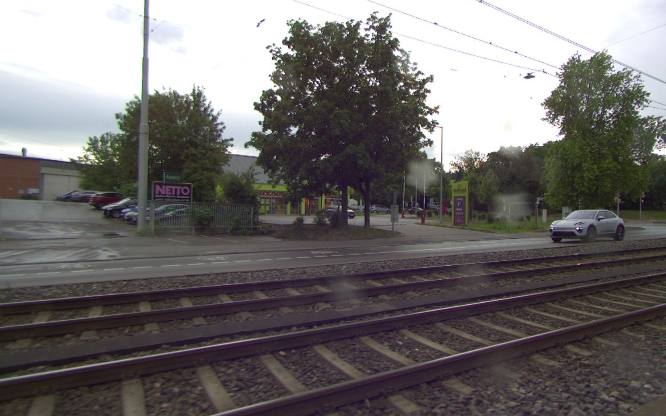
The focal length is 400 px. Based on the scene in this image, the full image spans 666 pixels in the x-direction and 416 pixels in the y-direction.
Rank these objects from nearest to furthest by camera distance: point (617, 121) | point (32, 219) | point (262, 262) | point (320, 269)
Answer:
point (320, 269) → point (262, 262) → point (32, 219) → point (617, 121)

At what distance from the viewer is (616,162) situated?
3730cm

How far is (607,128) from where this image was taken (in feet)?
118

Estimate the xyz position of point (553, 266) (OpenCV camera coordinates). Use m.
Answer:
(5.84, 1.50, 10.22)

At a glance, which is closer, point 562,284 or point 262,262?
point 562,284

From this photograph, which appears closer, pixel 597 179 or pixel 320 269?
pixel 320 269

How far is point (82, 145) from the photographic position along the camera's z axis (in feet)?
201

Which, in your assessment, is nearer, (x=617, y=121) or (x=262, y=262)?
(x=262, y=262)

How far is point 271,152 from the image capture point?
804 inches

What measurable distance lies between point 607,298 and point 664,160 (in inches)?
3321

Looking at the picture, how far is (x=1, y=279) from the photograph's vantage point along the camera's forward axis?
28.4ft

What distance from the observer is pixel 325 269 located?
31.3ft

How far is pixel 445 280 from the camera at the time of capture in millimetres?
8306

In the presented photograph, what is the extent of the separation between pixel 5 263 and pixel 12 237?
708cm

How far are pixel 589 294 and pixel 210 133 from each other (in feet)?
118

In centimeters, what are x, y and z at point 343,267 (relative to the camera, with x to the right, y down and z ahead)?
(27, 140, 975)

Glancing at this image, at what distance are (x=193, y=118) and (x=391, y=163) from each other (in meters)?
19.3

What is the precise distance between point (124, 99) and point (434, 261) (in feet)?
133

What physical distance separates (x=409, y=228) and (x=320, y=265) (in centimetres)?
1759

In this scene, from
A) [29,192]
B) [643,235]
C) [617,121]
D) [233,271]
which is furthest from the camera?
[29,192]

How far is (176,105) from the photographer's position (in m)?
37.7

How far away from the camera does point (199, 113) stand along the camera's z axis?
3880cm

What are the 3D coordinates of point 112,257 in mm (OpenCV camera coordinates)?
(-7368, 1586, 13664)
